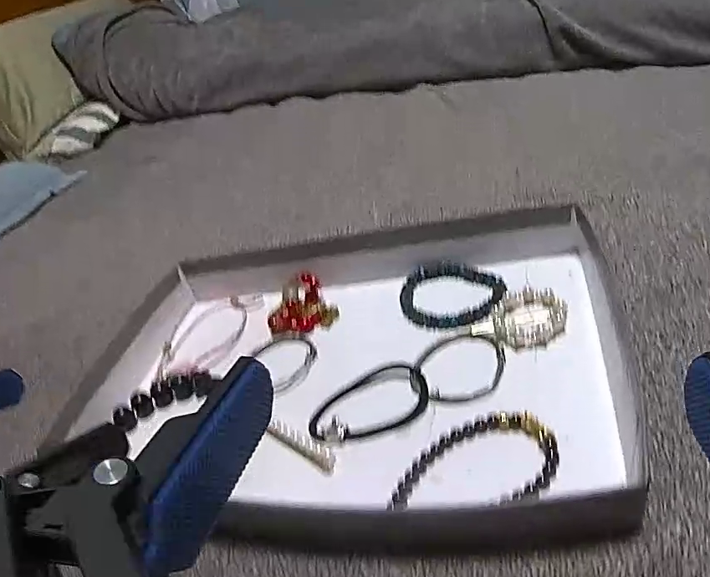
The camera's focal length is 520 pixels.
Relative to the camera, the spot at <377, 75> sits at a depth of 74.6 cm.
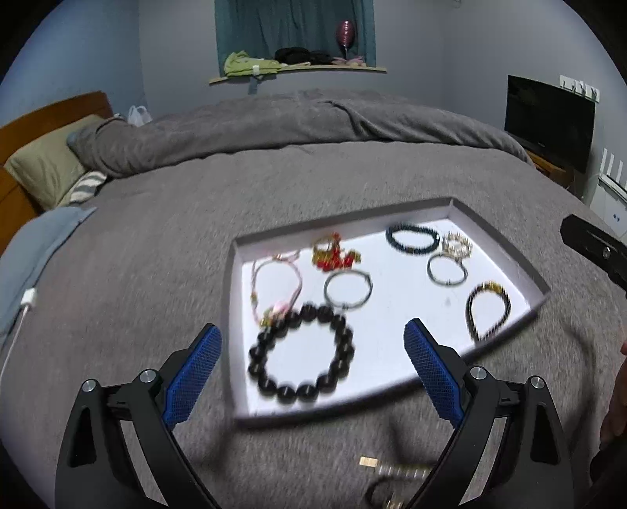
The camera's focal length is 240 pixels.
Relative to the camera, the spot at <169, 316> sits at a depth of 21.3 cm.
